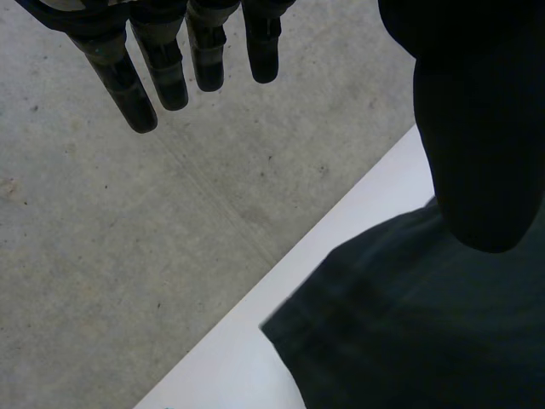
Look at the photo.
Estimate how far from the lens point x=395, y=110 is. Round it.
79 cm
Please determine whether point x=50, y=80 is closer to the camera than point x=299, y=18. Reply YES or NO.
YES
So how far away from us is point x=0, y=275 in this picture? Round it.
53 cm
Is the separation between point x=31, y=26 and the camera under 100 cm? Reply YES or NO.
YES
